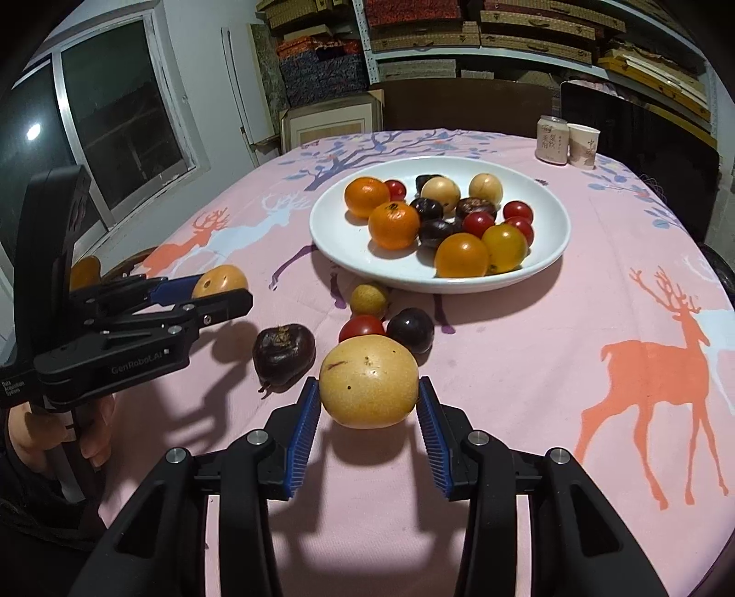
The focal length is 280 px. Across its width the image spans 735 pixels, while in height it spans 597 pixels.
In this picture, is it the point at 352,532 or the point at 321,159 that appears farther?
the point at 321,159

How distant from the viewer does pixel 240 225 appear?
36.1 cm

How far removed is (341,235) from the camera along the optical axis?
272mm

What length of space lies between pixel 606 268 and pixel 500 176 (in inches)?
6.83

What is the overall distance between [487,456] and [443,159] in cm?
36.7

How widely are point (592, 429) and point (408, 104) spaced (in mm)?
1484

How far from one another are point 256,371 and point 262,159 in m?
1.676

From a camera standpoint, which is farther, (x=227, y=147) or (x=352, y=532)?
(x=227, y=147)

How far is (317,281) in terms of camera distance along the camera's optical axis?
247mm

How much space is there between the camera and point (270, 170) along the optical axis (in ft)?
1.746

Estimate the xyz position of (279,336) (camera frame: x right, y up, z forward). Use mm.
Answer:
(-60, -16, 183)

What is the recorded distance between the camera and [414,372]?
0.359 feet

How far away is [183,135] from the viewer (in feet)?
3.297

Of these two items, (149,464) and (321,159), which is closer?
(149,464)

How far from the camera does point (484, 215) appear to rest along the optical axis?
217 mm

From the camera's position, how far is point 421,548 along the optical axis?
9.9 centimetres

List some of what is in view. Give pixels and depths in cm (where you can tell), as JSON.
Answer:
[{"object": "plate", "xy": [331, 239]}, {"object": "cloth", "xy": [528, 368], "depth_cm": 15.6}]

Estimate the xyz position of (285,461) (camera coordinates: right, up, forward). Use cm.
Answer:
(-2.3, -4.0, 6.7)
